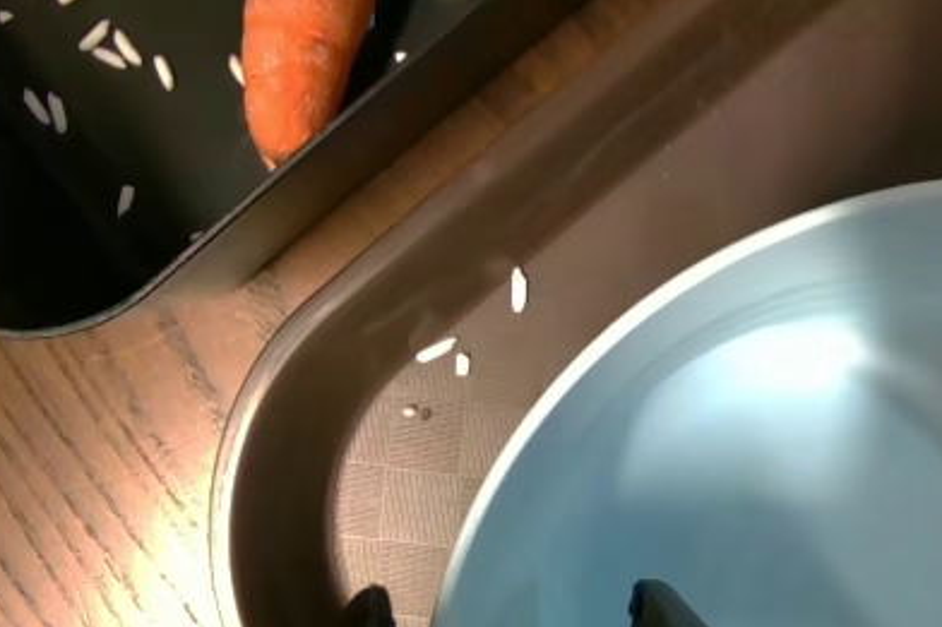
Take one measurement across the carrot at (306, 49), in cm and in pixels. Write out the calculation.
Actual span ≈ 1.7 cm
Opposite edges: (242, 41), (354, 56)
Apparent span = √((354 − 242)² + (56 − 41)²) = 113 px
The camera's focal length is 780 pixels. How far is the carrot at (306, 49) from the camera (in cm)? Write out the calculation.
Distance from the camera = focal length × actual span / apparent span = 780 × 1.7 / 113 = 11.7 cm
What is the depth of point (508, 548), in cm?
9.1
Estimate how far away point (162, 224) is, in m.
0.14
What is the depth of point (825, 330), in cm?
11.3
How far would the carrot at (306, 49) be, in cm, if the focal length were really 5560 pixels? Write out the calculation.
Distance from the camera = focal length × actual span / apparent span = 5560 × 1.7 / 113 = 83.6 cm
